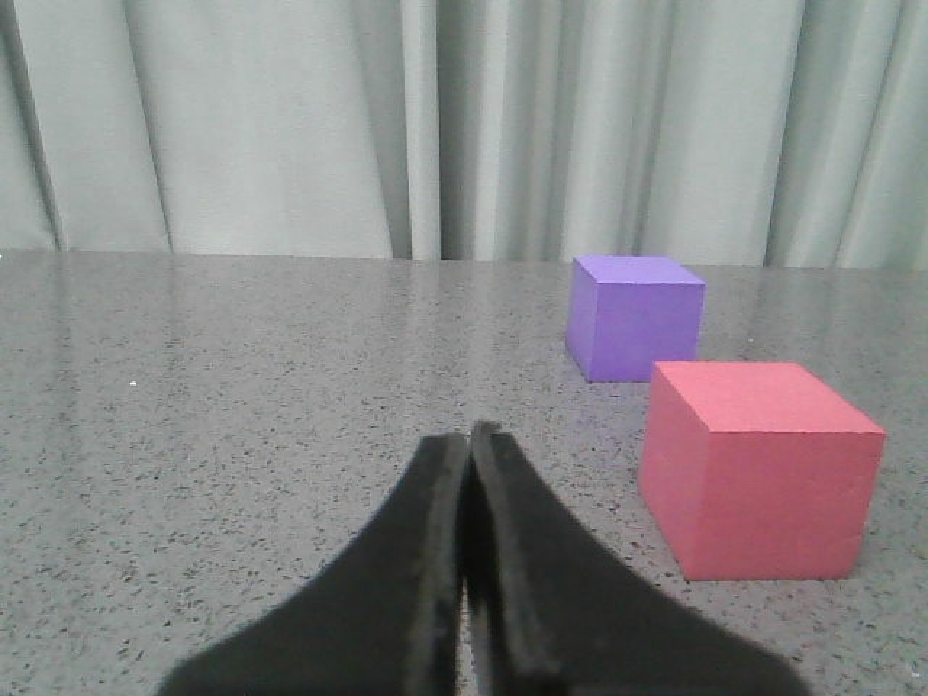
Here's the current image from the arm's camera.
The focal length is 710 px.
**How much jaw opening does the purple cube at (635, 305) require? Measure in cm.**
about 8.0 cm

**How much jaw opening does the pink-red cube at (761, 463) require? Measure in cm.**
about 8.5 cm

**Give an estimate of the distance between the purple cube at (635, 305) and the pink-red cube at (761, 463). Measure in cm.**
about 16.7 cm

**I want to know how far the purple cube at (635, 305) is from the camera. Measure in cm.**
about 39.4 cm

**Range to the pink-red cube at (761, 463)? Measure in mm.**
about 237 mm

